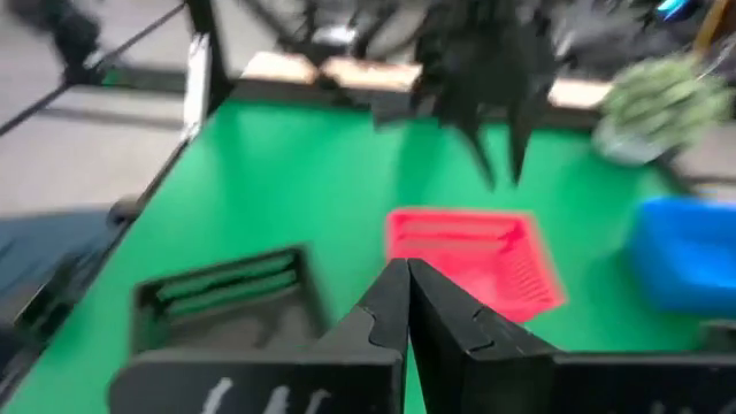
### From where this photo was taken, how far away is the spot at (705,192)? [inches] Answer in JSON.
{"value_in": 20.5}

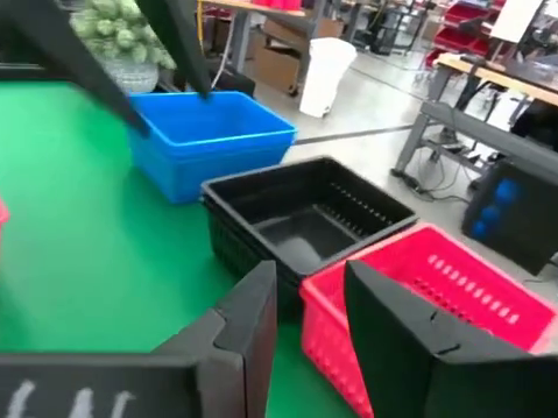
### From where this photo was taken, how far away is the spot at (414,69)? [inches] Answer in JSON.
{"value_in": 211.7}

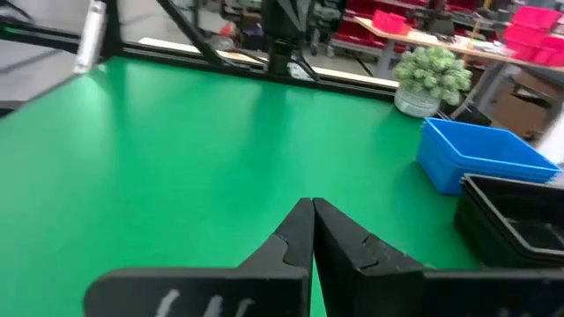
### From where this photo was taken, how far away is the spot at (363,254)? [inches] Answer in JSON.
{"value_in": 2.5}

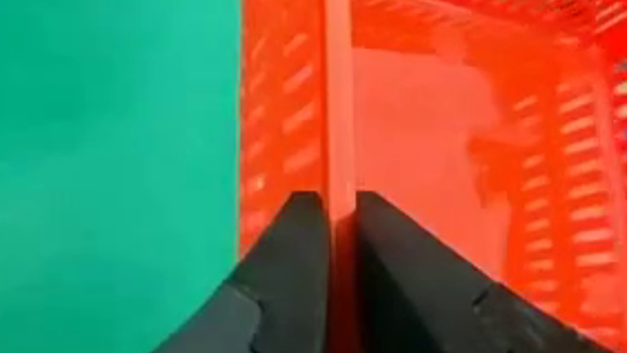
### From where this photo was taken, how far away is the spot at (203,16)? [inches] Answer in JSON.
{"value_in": 14.8}

